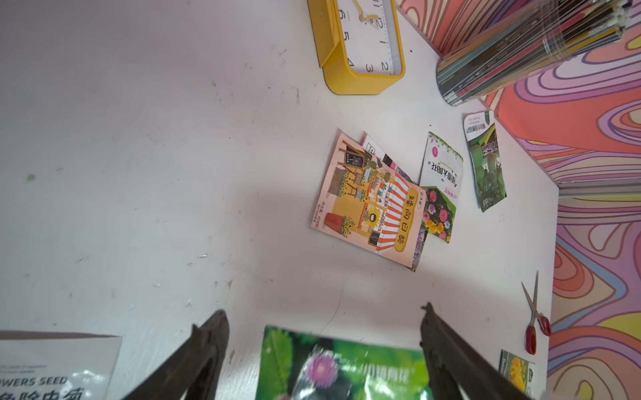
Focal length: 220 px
Prompt: Euclidean distance, fingertips → the shopfront packet at (368, 204)?
Response: about 21.2 cm

Prompt: Work out how far the gripper fingertips are from the flower packet at (441, 183).
Response: about 35.2 cm

